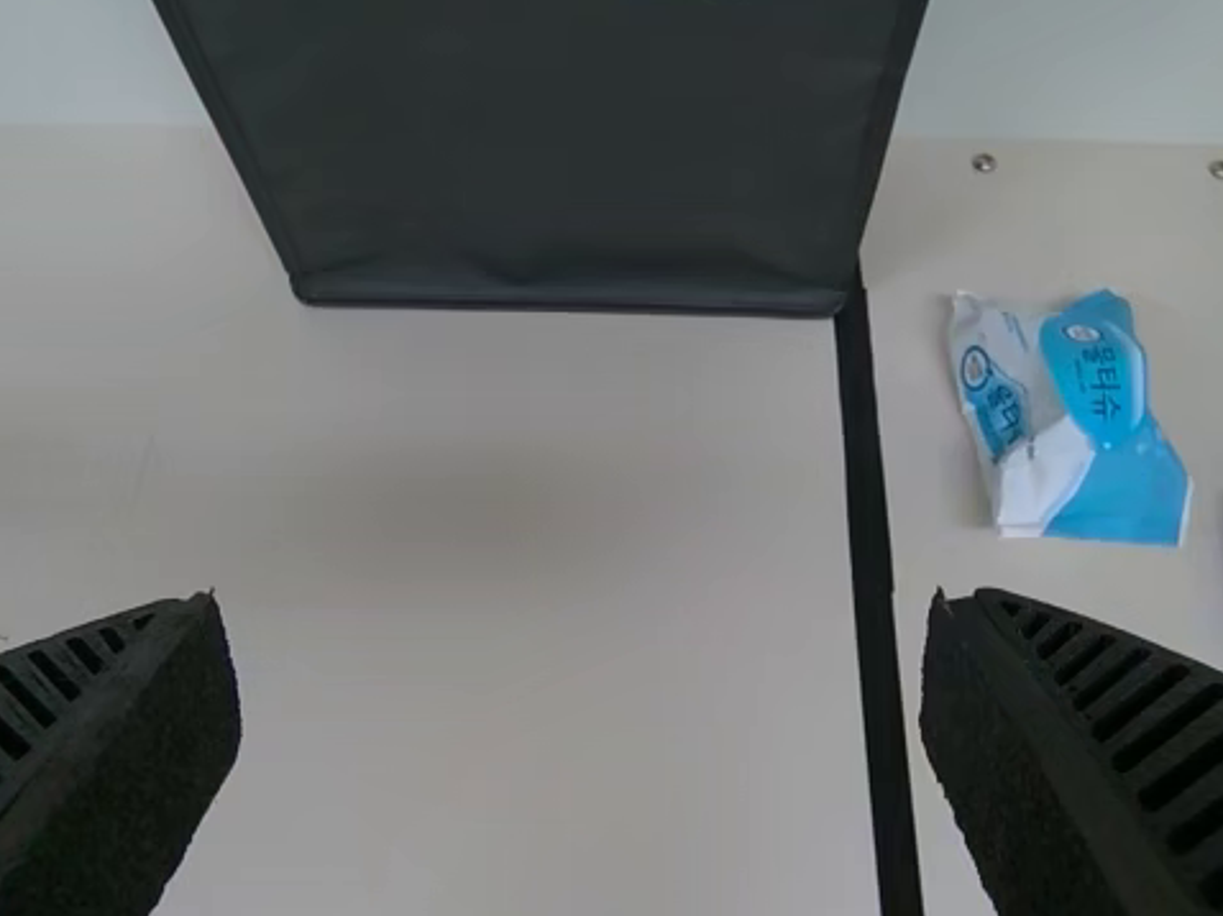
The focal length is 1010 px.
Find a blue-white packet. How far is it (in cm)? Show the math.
Location: (1078, 466)
Edges: (975, 445), (1148, 397)
Span in the image = √((1148 - 975)² + (445 - 397)²) = 180 px
Actual span ≈ 7.9 cm
Distance = focal length · actual span / span in the image = 1010 · 7.9 / 180 = 44.3 cm
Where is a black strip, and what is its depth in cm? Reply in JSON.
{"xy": [901, 871], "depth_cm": 41.7}
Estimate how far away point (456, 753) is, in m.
0.437
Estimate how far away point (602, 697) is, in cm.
44.9
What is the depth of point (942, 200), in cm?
57.8
